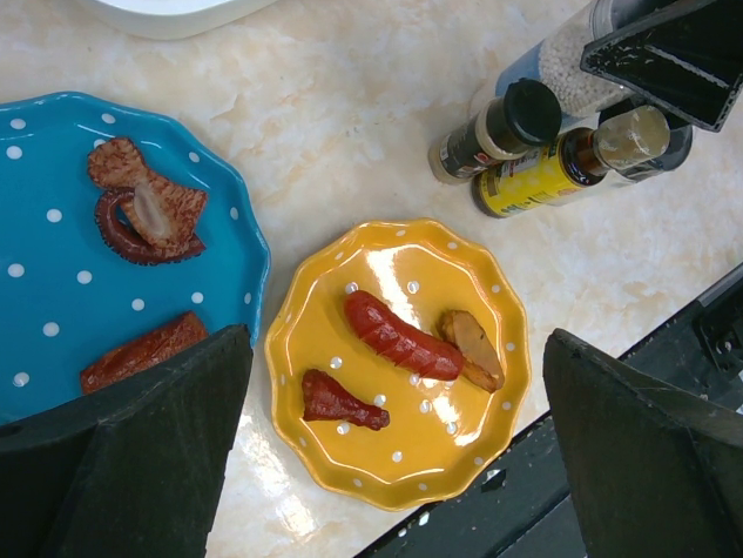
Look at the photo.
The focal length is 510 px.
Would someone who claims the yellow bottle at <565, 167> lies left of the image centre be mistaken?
Yes.

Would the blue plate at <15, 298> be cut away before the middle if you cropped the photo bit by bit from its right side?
No.

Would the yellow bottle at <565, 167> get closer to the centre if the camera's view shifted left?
No.

